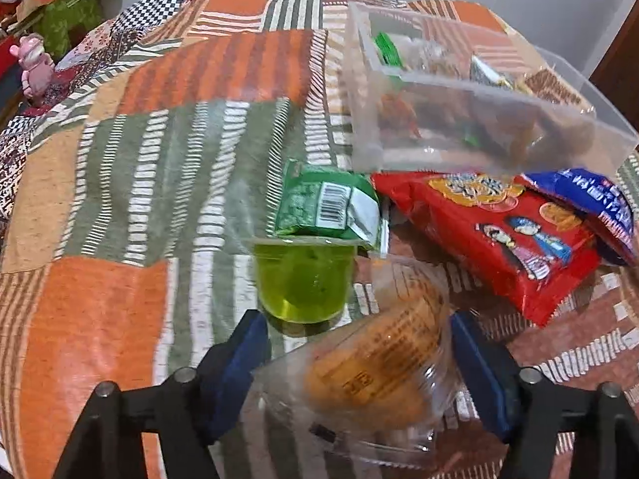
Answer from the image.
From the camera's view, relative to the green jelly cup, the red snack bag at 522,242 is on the right.
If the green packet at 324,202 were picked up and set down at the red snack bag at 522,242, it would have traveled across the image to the right.
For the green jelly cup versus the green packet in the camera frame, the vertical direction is down.
